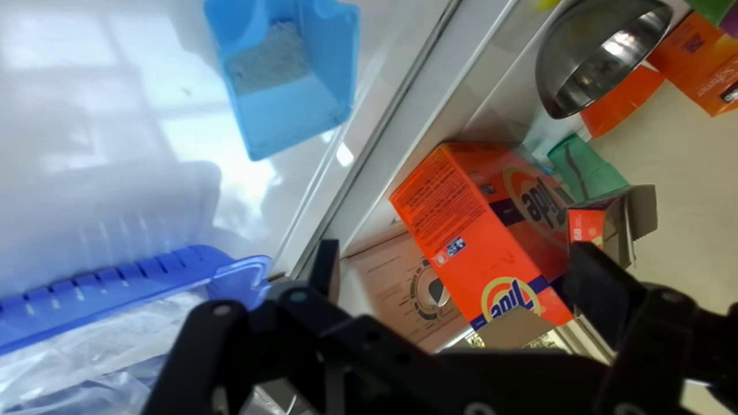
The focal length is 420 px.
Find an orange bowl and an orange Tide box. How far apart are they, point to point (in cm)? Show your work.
Orange bowl: pixel (622, 104), depth ≈ 59.7 cm
Orange Tide box: pixel (478, 230), depth ≈ 43.4 cm
Offset in the image plane ≈ 29.7 cm
Depth offset = 59.7 − 43.4 = 16.3 cm
Total distance = √(offset in the image plane² + depth offset²) = √(29.7² + 16.3²) = 33.9 cm
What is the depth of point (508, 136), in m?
0.57
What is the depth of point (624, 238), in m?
0.51
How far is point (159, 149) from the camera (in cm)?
23.8
